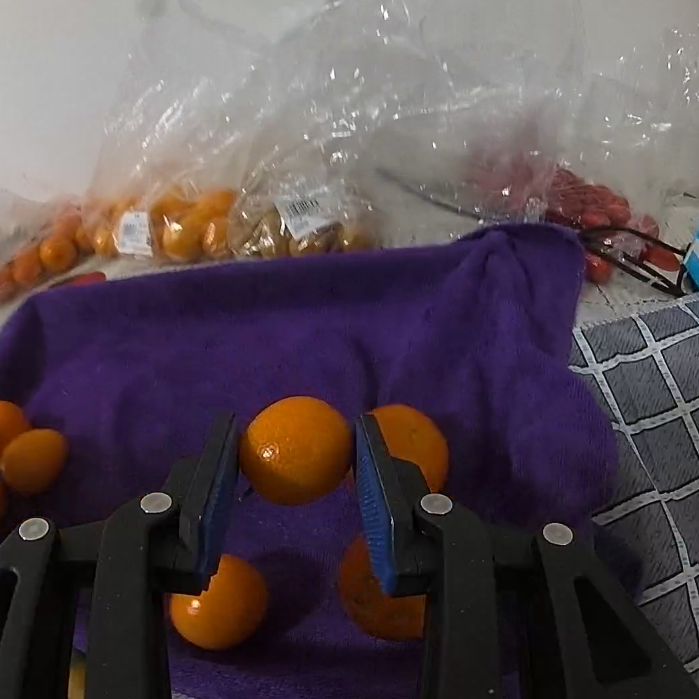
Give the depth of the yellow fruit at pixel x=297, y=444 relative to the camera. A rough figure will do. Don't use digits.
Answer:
Ten centimetres.
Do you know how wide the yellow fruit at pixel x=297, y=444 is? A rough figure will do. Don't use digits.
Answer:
Three centimetres.
